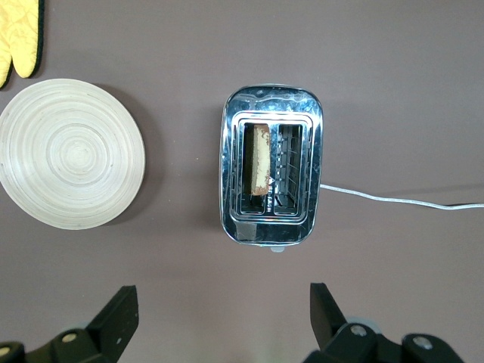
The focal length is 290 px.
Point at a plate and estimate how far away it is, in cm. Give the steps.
Location: (72, 149)
Edge pixels: (72, 79), (72, 229)
Span in pixels = 229 - 79 = 150 px
Real span ≈ 30.1 cm
Depth = focal length × real span / span in pixels = 290 × 30.1 / 150 = 58.2 cm
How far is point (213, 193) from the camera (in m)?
0.634
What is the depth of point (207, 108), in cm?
60.6
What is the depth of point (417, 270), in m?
0.663
